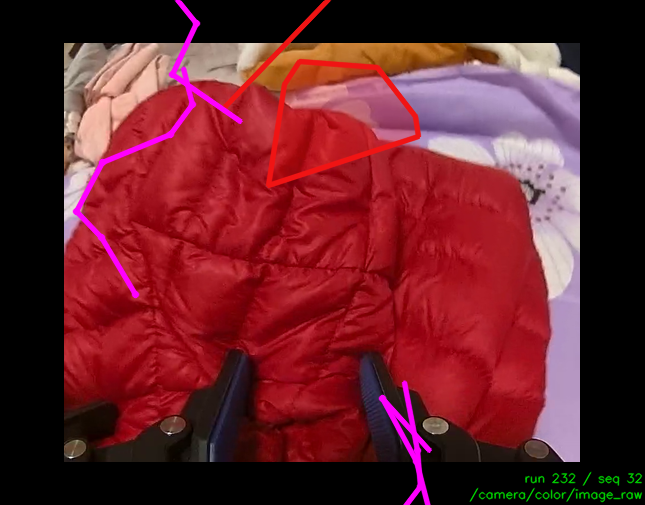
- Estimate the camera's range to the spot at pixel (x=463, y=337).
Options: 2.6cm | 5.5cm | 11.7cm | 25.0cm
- 11.7cm
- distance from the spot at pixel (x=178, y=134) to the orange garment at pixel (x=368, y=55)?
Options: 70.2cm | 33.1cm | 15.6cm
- 33.1cm
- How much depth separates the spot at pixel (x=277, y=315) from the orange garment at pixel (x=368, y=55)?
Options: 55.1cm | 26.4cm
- 26.4cm
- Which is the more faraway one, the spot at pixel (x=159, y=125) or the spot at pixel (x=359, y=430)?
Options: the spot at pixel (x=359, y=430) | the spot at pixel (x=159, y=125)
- the spot at pixel (x=159, y=125)
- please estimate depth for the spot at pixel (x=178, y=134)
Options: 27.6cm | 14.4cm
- 14.4cm
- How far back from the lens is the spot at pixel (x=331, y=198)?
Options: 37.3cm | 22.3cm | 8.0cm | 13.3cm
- 13.3cm
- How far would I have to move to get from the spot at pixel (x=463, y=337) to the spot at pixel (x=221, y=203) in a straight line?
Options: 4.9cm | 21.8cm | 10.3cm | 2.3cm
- 10.3cm
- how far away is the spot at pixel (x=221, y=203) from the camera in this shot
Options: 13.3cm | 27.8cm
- 13.3cm
